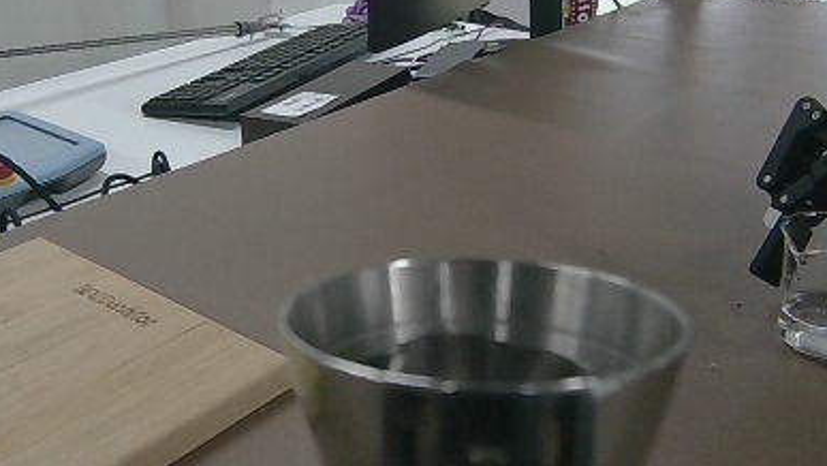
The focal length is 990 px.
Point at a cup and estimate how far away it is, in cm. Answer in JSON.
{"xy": [484, 398], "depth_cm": 9.9}
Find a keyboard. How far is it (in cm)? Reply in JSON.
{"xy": [251, 82], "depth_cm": 130.3}
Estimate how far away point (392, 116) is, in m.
0.910
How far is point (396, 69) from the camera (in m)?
1.194
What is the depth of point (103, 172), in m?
1.084
